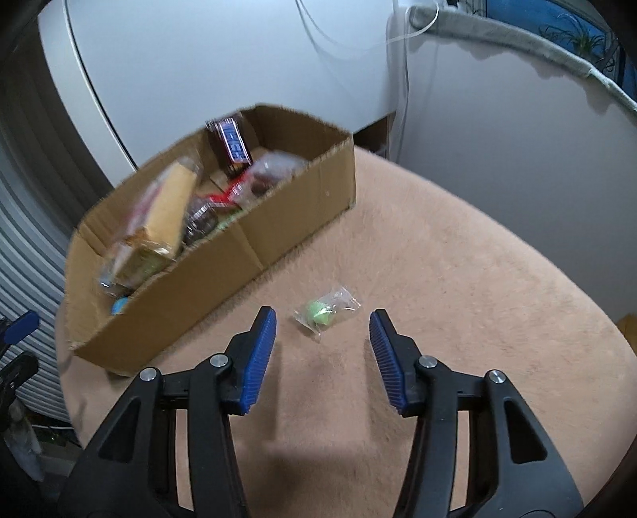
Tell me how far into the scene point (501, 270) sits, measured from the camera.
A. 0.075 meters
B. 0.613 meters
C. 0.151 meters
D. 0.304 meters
C.
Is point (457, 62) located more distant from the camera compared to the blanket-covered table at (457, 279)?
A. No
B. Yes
B.
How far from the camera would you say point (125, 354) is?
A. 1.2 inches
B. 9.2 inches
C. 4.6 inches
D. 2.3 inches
C.
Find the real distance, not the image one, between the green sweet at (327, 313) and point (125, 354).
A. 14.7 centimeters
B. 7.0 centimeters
A.
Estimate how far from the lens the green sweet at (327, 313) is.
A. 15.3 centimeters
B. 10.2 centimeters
A.
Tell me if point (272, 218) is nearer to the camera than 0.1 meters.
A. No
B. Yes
A.
